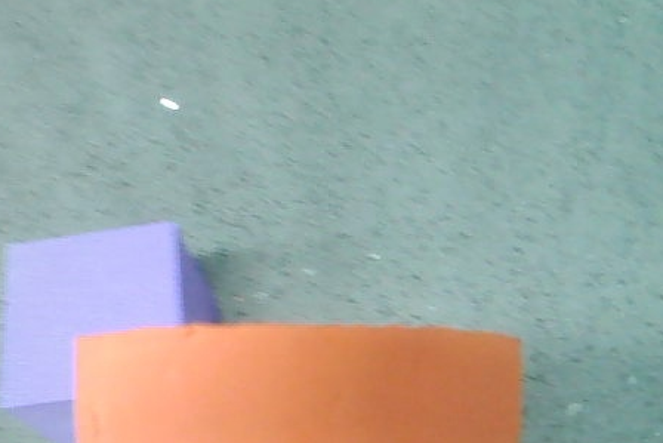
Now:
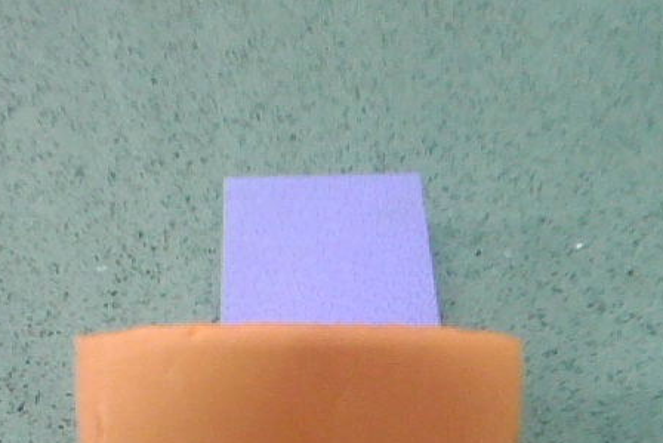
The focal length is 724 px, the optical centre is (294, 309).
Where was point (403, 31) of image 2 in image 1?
[227, 73]
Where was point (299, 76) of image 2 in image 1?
[134, 127]
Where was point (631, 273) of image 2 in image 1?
[418, 277]
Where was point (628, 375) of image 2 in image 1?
hidden
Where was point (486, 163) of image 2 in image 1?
[295, 190]
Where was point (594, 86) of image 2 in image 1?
[396, 104]
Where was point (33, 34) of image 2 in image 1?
out of view
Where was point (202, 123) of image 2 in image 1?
[47, 183]
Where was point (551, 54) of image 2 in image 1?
[359, 77]
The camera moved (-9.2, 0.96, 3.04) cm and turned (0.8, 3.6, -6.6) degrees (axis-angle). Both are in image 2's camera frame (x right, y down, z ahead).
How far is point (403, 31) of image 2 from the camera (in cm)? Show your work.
Same point in image 1: (227, 73)
Lens distortion: small
Corrected for the turn = (227, 73) rotated by (-0.8, -3.6, 6.6) degrees = (208, 74)
Parallax in x = 208 - 403 = -195 px
Pixels from centre = 208 - 294 = -86 px
Depth = (focal length * move right - pixels from centre * move ahead) / parallax = (724 * (-9.2) - (-86) * 3.04) / (-195) = (-6660.8 - (-261.44)) / (-195) = -6399.36 / (-195) = 32.8 cm
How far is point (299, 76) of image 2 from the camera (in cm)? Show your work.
Same point in image 1: (134, 127)
Lens distortion: small
Corrected for the turn = (134, 127) rotated by (-0.8, -3.6, 6.6) degrees = (108, 115)
Parallax in x = 108 - 299 = -191 px
Pixels from centre = 108 - 294 = -186 px
Depth = (focal length * move right - pixels from centre * move ahead) / parallax = (724 * (-9.2) - (-186) * 3.04) / (-191) = (-6660.8 - (-565.44)) / (-191) = -6095.36 / (-191) = 31.9 cm
